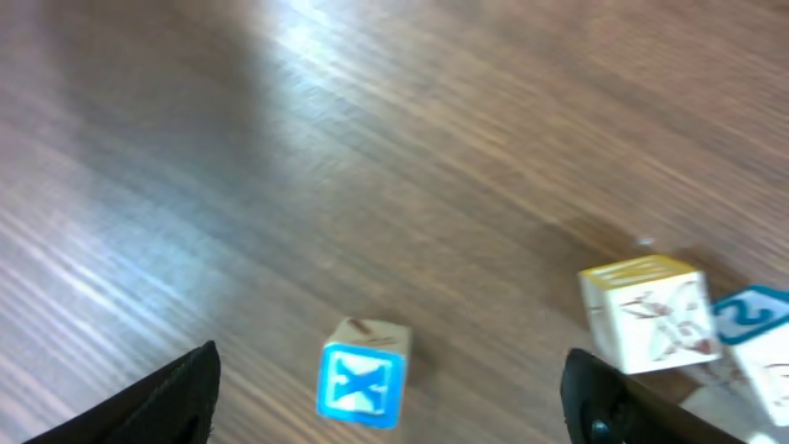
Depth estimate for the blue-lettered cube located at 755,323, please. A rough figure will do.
13 centimetres
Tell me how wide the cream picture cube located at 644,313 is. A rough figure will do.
4 centimetres
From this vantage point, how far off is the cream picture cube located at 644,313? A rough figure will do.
13 centimetres
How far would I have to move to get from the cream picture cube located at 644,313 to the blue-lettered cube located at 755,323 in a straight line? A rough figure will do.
4 centimetres
